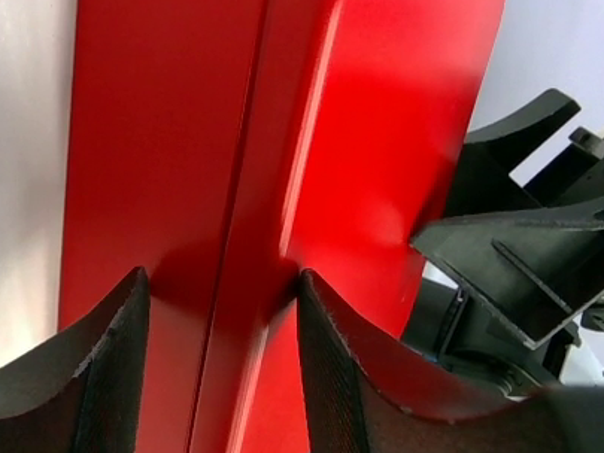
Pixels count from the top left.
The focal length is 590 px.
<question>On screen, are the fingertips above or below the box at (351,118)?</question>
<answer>below</answer>
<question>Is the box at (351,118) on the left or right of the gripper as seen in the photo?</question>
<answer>right</answer>
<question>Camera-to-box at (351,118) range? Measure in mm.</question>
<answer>142</answer>
